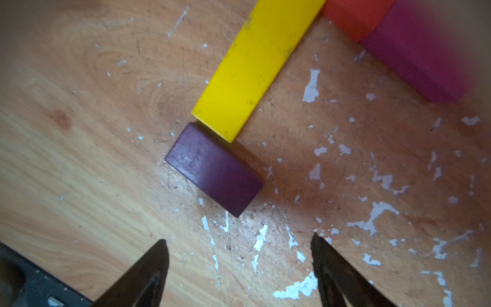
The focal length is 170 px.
Estimate the left/right move needed to align the gripper with the long yellow block at (252, 66).
Answer: Right: 0.6 centimeters
Should the gripper go up or down in the onboard camera view so it's aimed squarely at the long yellow block at (252, 66)?
Answer: Up
Moving forward 9.2 centimeters along where it's aimed, does the hand stay short of the long yellow block at (252, 66)? (yes/no)
Answer: No
So if I just push forward from here, do I pass within 1.5 centimeters of the purple block at (214, 169)? (yes/no)
Answer: No
To get the tool pointing straight at the magenta block at (420, 53), which way do I go and by how much?
Answer: Right: 9.7 centimeters; up: 9.0 centimeters
Tell me the end-effector-frame translation to the red block at (353, 16).
Answer: Right: 6.0 centimeters; up: 10.7 centimeters; forward: 5.1 centimeters
How far does the hand have to reach forward to get level with the purple block at (214, 169)?
Answer: Roughly 3.0 centimeters
